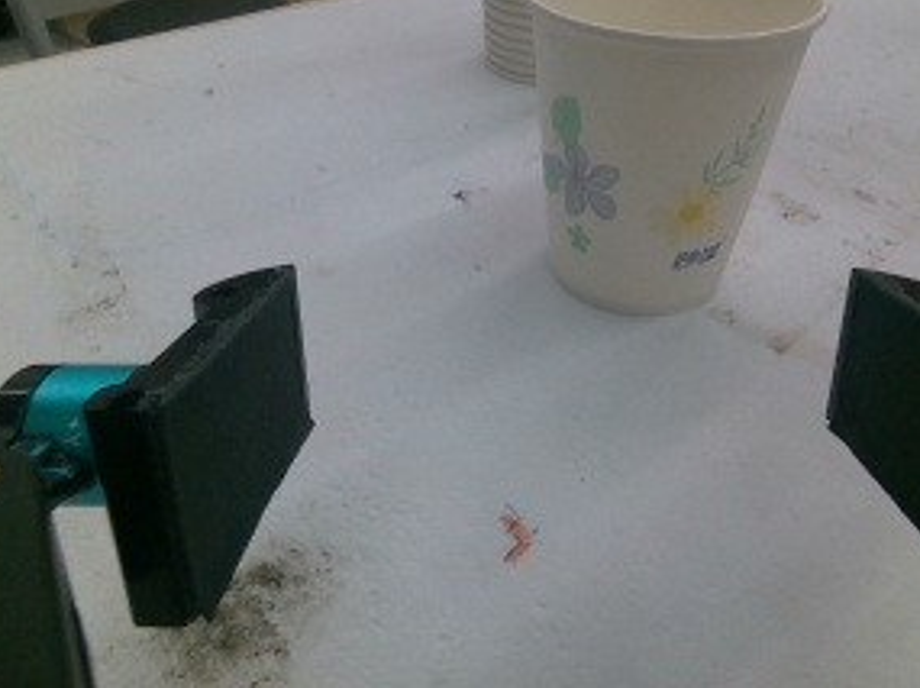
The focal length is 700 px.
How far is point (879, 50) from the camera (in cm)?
37.7
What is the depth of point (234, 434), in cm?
8.3
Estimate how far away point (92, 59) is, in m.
0.358
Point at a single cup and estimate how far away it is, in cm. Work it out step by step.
Position in the image: (669, 134)
Endpoints: (545, 143), (780, 121)
Apparent size = √((780 − 545)² + (143 − 121)²) = 236 px
Real size ≈ 5.7 cm
Distance = focal length × real size / apparent size = 700 × 5.7 / 236 = 16.9 cm
